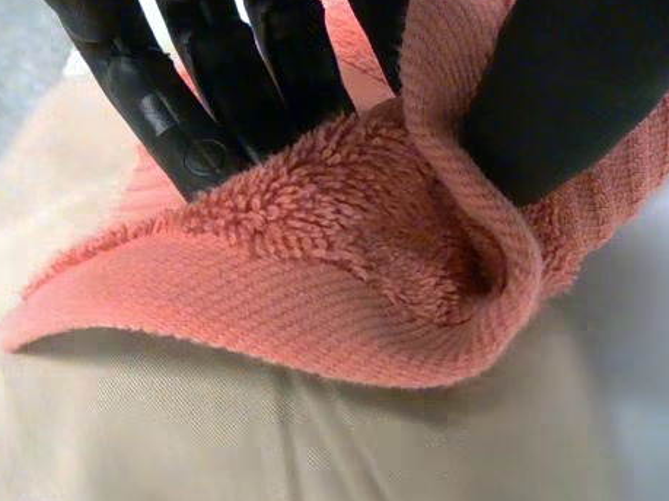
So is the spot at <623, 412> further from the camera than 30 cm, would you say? No
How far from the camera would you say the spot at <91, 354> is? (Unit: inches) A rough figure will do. 7 in or so.
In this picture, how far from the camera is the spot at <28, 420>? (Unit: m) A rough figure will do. I'd estimate 0.16 m.
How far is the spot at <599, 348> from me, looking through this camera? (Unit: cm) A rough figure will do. Depth: 15 cm.
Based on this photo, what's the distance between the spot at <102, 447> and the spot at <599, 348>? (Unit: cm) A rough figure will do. Just about 14 cm.
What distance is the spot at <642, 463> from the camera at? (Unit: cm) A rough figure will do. Maybe 14 cm.
